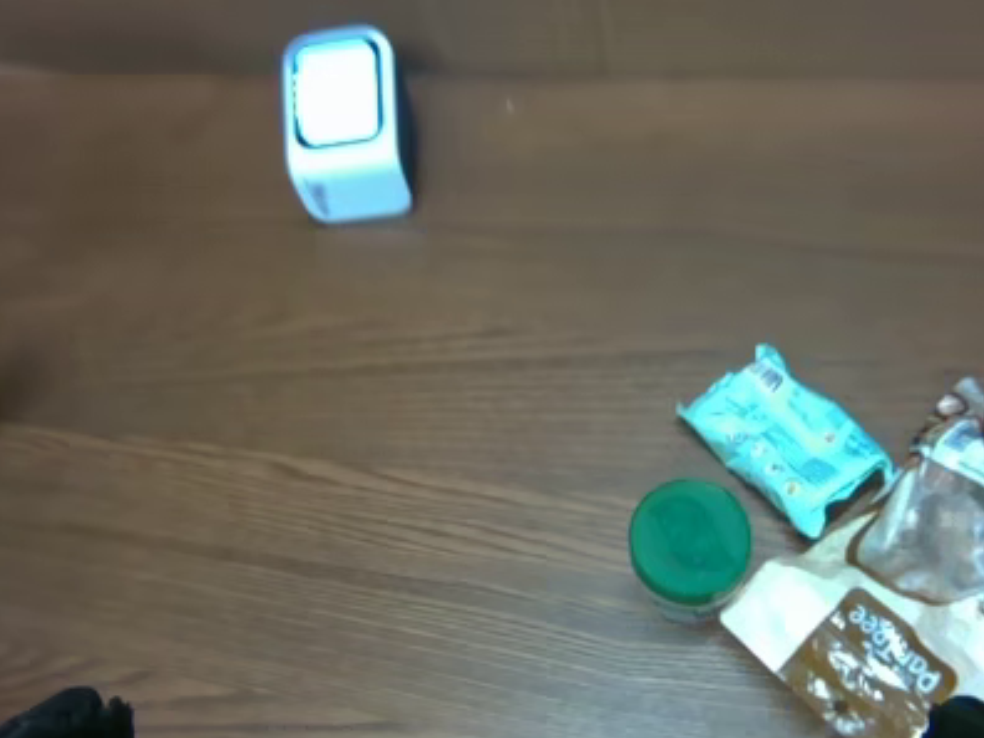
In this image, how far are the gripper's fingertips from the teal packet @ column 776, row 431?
44.1 centimetres

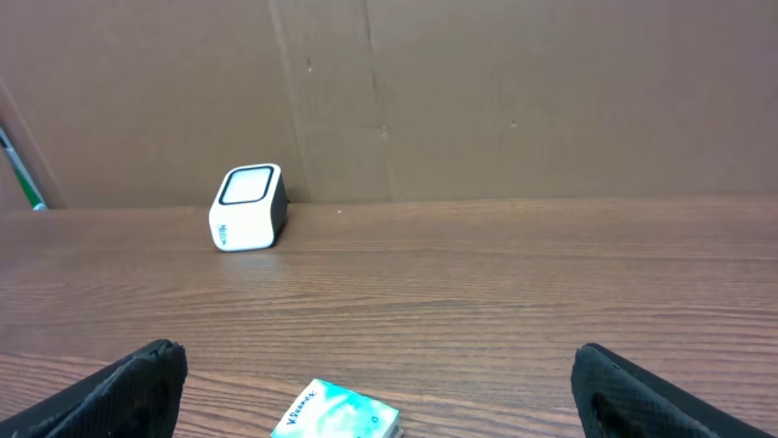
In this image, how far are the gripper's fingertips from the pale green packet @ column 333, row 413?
19.8 centimetres

